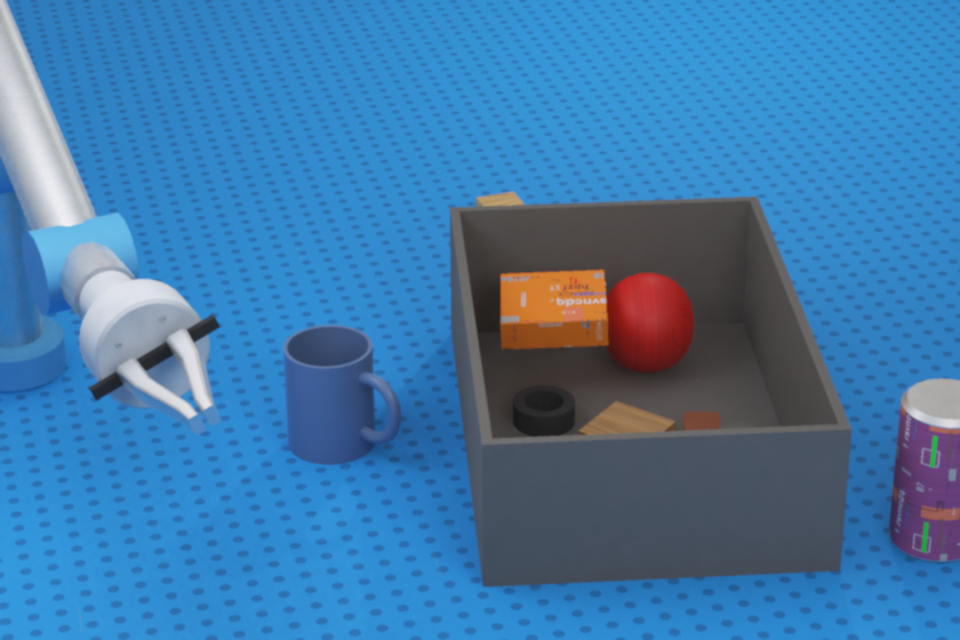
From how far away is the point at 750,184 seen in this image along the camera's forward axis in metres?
2.277

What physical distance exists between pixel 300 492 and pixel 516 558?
20.8cm

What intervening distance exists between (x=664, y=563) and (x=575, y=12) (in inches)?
44.51

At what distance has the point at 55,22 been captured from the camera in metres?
2.667

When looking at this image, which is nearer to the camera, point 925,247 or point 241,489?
point 241,489

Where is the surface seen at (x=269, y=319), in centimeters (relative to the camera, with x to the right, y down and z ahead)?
(-18.3, 0.0, 204.1)

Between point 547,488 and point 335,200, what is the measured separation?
67.3 cm

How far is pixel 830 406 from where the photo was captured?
1.674 meters

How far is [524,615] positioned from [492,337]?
1.315 ft

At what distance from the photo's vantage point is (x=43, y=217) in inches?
67.99

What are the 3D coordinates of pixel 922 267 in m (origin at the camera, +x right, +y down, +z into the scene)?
(0.401, -0.048, 2.120)

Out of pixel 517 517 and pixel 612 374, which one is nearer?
pixel 517 517

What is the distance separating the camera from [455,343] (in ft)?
6.400

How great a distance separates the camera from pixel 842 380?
1.942m

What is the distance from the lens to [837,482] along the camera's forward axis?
5.455 ft

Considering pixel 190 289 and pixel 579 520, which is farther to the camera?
pixel 190 289

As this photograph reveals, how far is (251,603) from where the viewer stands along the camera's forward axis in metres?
1.668
